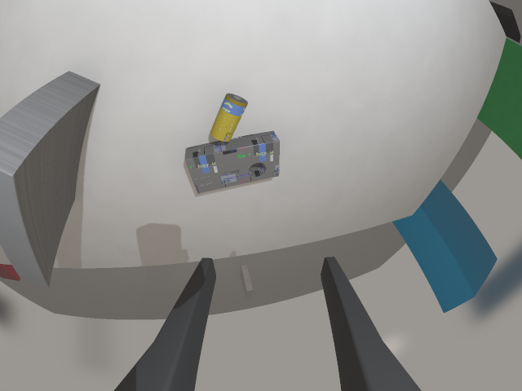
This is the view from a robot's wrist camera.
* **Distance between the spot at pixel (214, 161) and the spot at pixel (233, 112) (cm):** 6.6 cm
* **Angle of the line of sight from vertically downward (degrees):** 49 degrees
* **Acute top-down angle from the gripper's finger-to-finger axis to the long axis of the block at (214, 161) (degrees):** 1 degree
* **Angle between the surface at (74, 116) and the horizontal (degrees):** 90 degrees
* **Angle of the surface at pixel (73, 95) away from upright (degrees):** 0 degrees
